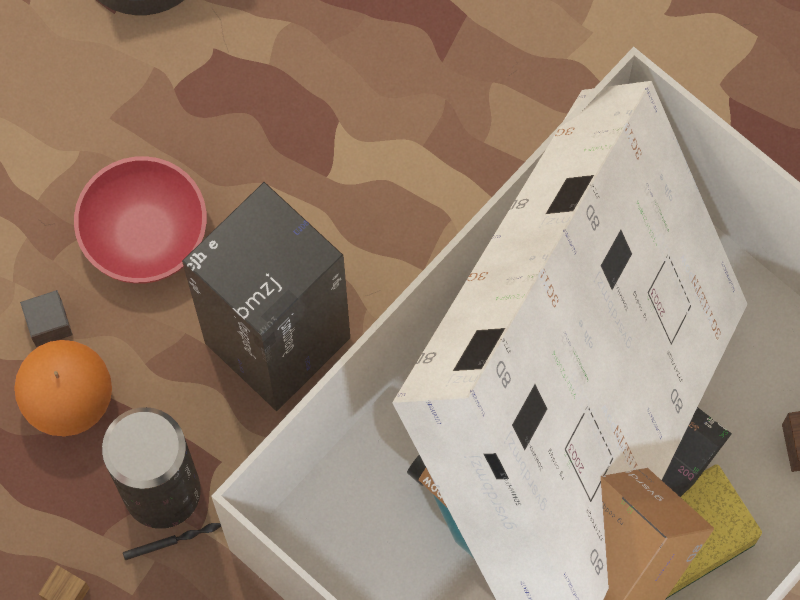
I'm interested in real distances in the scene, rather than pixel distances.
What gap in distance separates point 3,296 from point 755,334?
1.717 ft

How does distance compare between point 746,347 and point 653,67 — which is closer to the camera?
point 653,67

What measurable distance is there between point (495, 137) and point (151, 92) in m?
0.247

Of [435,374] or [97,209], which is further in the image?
[97,209]

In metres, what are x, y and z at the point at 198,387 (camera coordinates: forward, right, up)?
(1.840, -0.139, -0.060)

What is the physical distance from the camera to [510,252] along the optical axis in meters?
1.611

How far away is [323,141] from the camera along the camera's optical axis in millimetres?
1891

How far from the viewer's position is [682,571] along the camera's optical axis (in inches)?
65.09

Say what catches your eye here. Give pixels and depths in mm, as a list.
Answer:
- block (46,318): 1826 mm
- box (269,295): 1656 mm

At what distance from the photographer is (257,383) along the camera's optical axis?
1804 mm

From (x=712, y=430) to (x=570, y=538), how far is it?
19.7 cm

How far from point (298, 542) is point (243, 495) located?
0.119m

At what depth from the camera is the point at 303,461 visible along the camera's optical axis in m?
1.777

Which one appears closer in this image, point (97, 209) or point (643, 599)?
point (643, 599)

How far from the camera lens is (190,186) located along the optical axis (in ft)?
6.083

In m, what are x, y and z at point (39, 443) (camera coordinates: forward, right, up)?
(1.829, -0.247, -0.098)

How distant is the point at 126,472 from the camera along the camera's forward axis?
168.5cm

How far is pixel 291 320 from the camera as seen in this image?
1681mm
